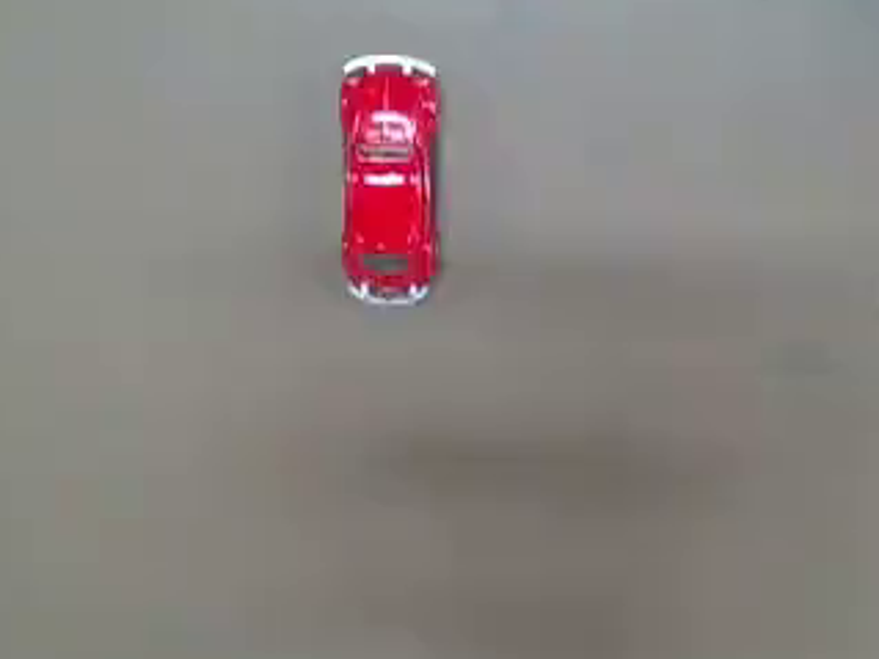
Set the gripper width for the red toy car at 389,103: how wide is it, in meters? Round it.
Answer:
Approximately 0.04 m.
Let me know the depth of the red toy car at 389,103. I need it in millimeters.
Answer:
About 492 mm from the camera.
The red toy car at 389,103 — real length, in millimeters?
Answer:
It's about 117 mm long.
